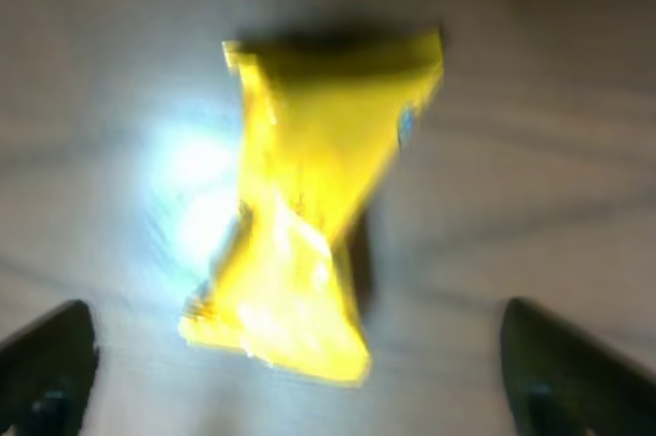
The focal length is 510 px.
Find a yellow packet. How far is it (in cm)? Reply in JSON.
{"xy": [334, 101], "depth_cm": 13.7}
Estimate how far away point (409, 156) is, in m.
0.170
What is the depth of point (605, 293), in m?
0.177
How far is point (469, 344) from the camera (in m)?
0.191
